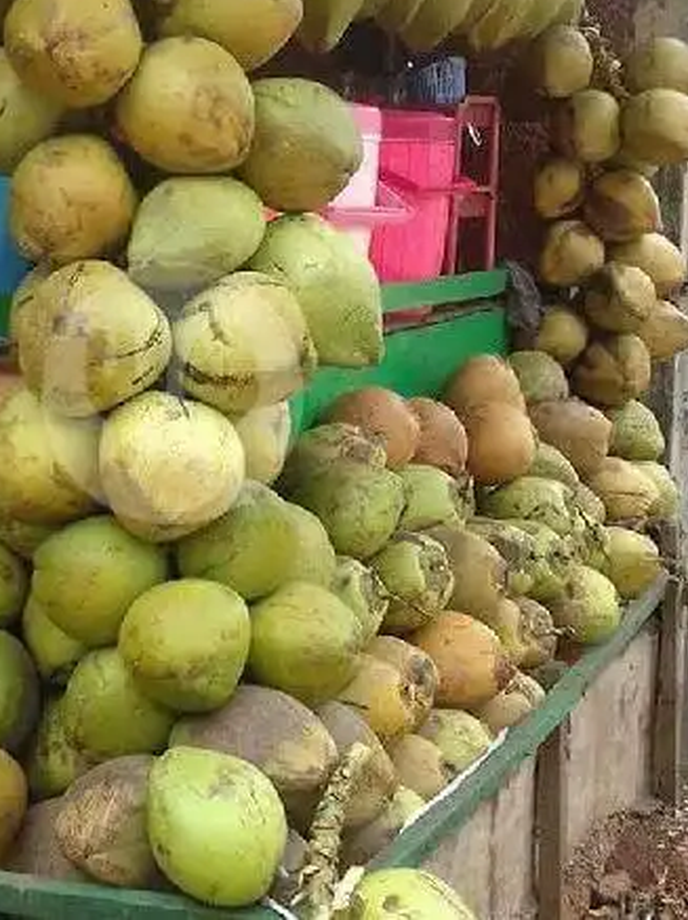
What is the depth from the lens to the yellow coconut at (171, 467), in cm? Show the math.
Edge pixels: (163, 392), (163, 542)
Physical span across the line of sight ~ 19.1 cm
Apparent span = 542 - 392 = 150 px
Focal length ~ 1590 px
Distance from the camera = focal length * physical span / apparent span = 1590 * 19.1 / 150 = 202.5 cm
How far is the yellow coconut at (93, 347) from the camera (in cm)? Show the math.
Edge pixels: (14, 338), (171, 338)
Physical span across the line of sight ~ 20.2 cm
Apparent span = 171 - 14 = 157 px
Distance from the camera = focal length * physical span / apparent span = 1590 * 20.2 / 157 = 204.6 cm
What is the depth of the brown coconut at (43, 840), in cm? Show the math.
Edge pixels: (54, 798), (54, 880)
Physical span across the line of sight ~ 10.9 cm
Apparent span = 880 - 798 = 82 px
Distance from the camera = focal length * physical span / apparent span = 1590 * 10.9 / 82 = 211.4 cm
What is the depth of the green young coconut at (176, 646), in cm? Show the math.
Edge pixels: (186, 578), (185, 714)
Physical span across the line of sight ~ 17.1 cm
Apparent span = sqrt((186 - 185)**2 + (714 - 578)**2) = 136 px
Distance from the camera = focal length * physical span / apparent span = 1590 * 17.1 / 136 = 199.9 cm
